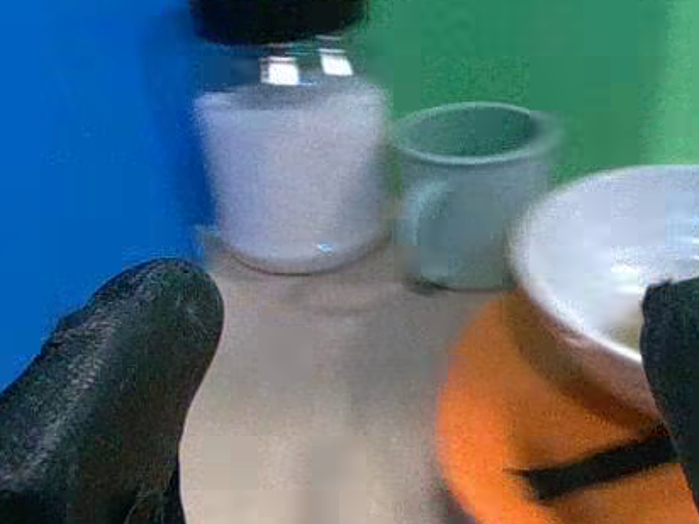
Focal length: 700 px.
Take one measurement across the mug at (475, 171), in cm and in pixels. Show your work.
Actual span ≈ 10.7 cm
Opposite edges: (475, 102), (475, 289)
Span in pixels = 289 − 102 = 187 px
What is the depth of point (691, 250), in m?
0.320
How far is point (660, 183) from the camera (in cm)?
32.6
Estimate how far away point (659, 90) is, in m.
0.431
